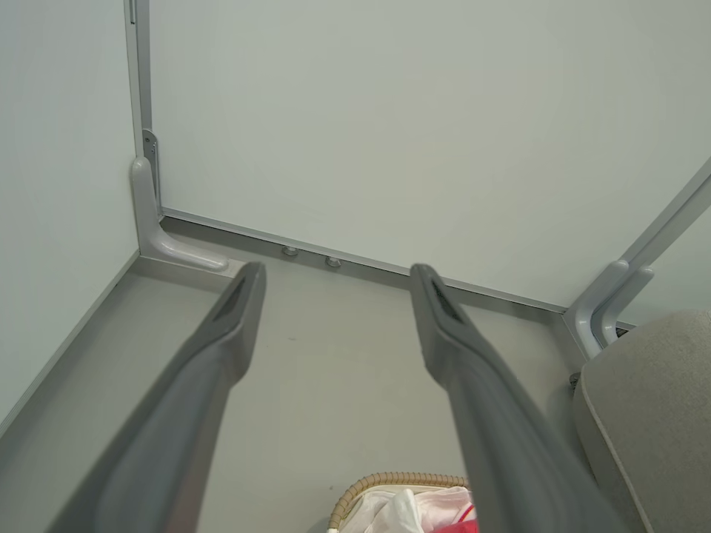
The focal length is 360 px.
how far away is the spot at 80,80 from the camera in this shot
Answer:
The camera is 32.8 centimetres from the spot at 80,80.
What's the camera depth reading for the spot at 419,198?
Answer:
Depth: 66.1 centimetres.
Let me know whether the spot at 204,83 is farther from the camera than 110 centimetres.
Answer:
no
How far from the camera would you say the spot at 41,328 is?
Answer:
Roughly 37.8 centimetres from the viewpoint.
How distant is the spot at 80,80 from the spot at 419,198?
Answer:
Around 51.6 centimetres.
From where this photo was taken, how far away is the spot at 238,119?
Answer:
That's 55.6 centimetres.
